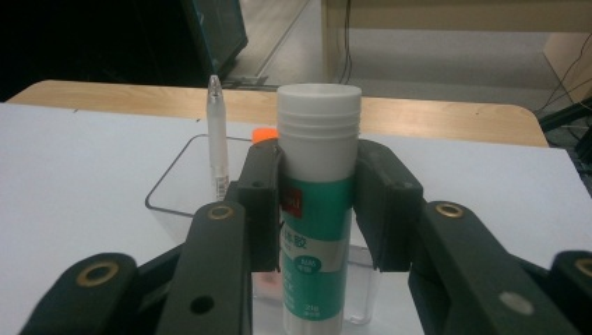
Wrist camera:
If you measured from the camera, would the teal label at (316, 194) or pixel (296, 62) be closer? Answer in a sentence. The teal label at (316, 194) is closer to the camera.
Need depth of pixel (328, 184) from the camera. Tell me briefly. Around 9.4 cm.
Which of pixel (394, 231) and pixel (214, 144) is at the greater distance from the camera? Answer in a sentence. Pixel (214, 144) is the farther one.
